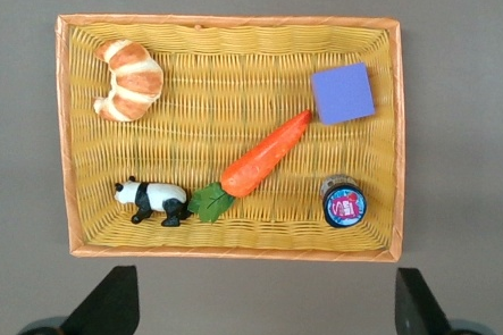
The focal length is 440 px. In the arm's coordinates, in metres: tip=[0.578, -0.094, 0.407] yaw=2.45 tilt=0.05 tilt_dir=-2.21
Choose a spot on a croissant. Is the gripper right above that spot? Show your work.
Croissant: pixel (137, 76)
Where the gripper would land: (288, 162)
Gap right in the image ≈ -0.172 m
Gap up in the image ≈ 0.111 m
Image right, in the arm's axes = (cos(yaw), sin(yaw)) = (cos(2.45), sin(2.45)) = (-0.770, 0.638)
Image up, in the arm's axes = (-sin(yaw), cos(yaw)) = (-0.638, -0.770)
Move = gap right · image right + gap up · image up = -0.172 · (-0.770, 0.638) + 0.111 · (-0.638, -0.770) = (0.062, -0.195) m
Target = tip + move = (0.578, -0.094) + (0.062, -0.195) = (0.640, -0.289) m
Distance to move = √(0.062² + (-0.195)²) = 0.205 m
Lined up (within 0.02 m)? 0.205 ≥ 0.02, so no
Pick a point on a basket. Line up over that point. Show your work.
Basket: pixel (239, 72)
Where the gripper would land: (288, 162)
Gap right in the image ≈ -0.059 m
Gap up in the image ≈ 0.117 m
Image right, in the arm's axes = (cos(yaw), sin(yaw)) = (cos(2.45), sin(2.45)) = (-0.770, 0.638)
Image up, in the arm's axes = (-sin(yaw), cos(yaw)) = (-0.638, -0.770)
Move = gap right · image right + gap up · image up = -0.059 · (-0.770, 0.638) + 0.117 · (-0.638, -0.770) = (-0.029, -0.128) m
Target = tip + move = (0.578, -0.094) + (-0.029, -0.128) = (0.549, -0.222) m
Distance to move = √((-0.029)² + (-0.128)²) = 0.131 m
Lined up before the move (within 0.02 m)? 0.131 ≥ 0.02, so no
